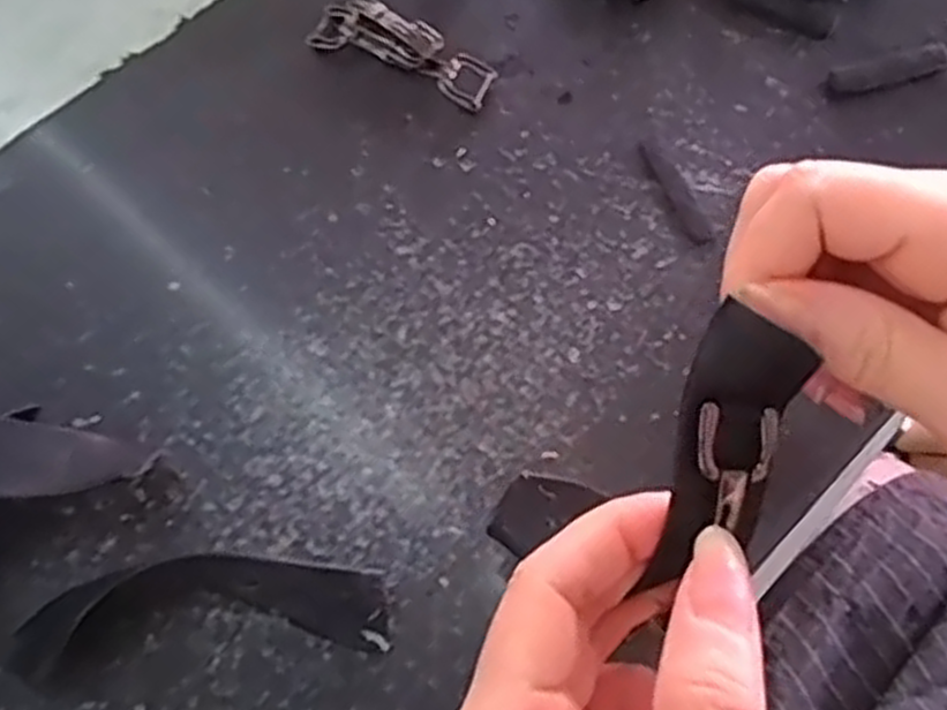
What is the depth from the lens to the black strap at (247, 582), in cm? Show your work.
Opposite edges: (15, 634), (385, 591)
True size across the view ≈ 11.2 cm
Size in the image = sqrt((385 - 15)^2 + (634 - 591)^2) = 372 px
Focal length ≈ 930 px
Depth = focal length * true size / size in the image = 930 * 11.2 / 372 = 28.0 cm
